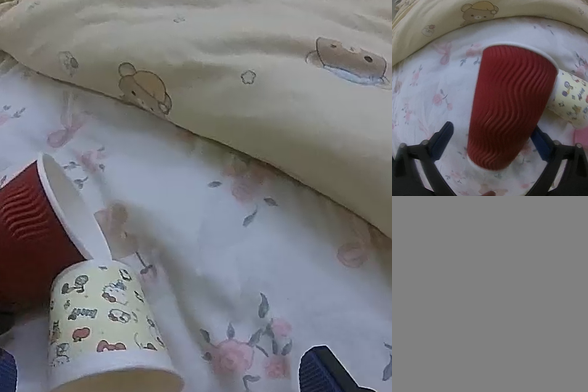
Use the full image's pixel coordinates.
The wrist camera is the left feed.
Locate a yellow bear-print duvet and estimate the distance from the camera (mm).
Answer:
(358, 40), 238 mm

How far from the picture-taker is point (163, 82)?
265 millimetres

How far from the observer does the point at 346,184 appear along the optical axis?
20.1cm

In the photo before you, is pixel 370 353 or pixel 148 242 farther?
pixel 148 242

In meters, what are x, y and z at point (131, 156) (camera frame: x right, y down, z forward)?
(-0.049, -0.031, 0.290)

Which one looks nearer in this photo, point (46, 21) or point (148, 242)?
point (148, 242)

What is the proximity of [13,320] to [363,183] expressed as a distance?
0.23 metres

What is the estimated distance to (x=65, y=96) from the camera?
362mm

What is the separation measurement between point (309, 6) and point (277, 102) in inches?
4.60

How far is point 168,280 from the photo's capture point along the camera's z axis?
0.22 m

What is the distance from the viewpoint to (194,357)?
194 mm

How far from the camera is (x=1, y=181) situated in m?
0.31

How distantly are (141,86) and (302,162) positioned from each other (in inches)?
5.34

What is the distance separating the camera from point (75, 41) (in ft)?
1.03

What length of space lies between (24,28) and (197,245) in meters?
0.32

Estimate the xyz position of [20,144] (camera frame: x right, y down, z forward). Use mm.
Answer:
(-166, -54, 335)

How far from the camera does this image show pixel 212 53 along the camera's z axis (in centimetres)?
24.7

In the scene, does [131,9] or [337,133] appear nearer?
[337,133]
